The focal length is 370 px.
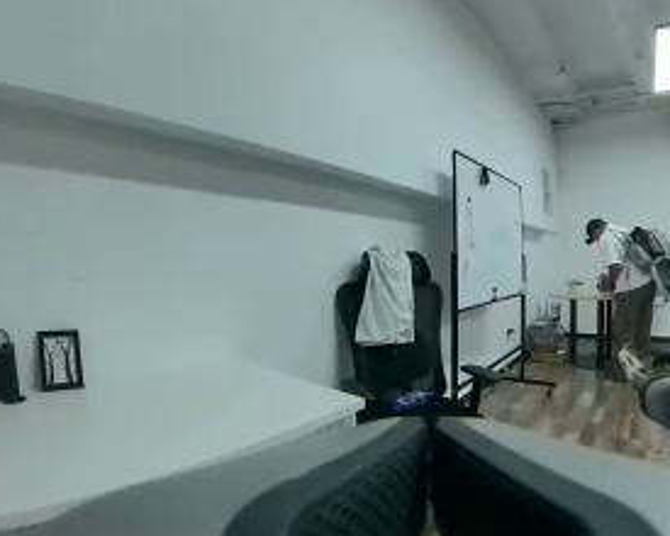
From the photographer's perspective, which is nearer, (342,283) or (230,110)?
(230,110)

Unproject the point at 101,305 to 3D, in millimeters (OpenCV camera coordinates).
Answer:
(-683, 117, 1033)

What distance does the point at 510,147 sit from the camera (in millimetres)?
2970

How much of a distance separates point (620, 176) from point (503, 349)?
306.5 centimetres

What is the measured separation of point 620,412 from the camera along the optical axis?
2.087m

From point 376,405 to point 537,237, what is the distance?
9.974 ft

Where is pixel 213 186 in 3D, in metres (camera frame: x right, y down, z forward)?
(-0.431, -0.277, 1.274)

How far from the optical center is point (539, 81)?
3.392 meters

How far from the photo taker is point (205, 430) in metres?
0.771

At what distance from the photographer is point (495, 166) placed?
2.687m

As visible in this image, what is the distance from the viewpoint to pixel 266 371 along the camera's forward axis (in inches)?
46.70

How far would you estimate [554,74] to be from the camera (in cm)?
321.1

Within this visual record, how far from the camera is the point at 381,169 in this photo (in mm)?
1668

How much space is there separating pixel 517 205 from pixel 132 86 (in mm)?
2716

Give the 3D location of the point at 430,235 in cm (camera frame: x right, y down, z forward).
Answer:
(60.0, -20.7, 227.4)

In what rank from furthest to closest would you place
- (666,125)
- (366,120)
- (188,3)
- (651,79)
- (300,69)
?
(666,125) → (651,79) → (366,120) → (300,69) → (188,3)

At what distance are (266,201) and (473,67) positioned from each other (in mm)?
2122

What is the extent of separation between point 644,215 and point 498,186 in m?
3.008

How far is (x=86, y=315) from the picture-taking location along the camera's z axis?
39.49 inches

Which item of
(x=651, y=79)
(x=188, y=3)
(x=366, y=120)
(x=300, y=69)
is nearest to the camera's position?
(x=188, y=3)

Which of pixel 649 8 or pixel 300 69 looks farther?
pixel 649 8

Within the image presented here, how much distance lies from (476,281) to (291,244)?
1163mm

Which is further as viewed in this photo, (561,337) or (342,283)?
(561,337)
